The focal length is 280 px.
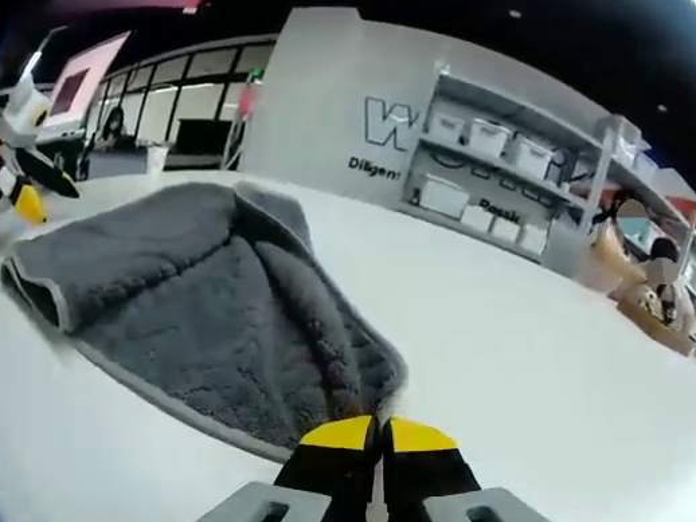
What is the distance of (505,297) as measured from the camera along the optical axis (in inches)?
15.00

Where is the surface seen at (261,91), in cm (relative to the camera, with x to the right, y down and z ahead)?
(-92.0, -176.8, 248.1)

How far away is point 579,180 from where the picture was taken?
2103 millimetres

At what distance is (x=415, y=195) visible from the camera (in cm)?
232.7

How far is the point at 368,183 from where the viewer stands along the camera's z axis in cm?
267.5

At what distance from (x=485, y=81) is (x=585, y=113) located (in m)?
1.172

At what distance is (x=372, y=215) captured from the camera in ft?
2.535

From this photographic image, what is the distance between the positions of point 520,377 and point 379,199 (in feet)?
8.550

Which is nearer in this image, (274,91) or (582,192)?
(582,192)

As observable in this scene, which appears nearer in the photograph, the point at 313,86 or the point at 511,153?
the point at 511,153

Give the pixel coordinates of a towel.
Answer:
[214,317]

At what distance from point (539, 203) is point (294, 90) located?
2661 millimetres

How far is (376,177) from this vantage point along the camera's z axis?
264.6 centimetres

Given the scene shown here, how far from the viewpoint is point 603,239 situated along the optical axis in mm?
891

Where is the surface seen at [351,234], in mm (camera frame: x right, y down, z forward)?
(6, -46, 488)

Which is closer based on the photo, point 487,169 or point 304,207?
point 304,207

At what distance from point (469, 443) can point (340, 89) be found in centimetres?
295.2

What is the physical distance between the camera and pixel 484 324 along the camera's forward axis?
0.865 ft
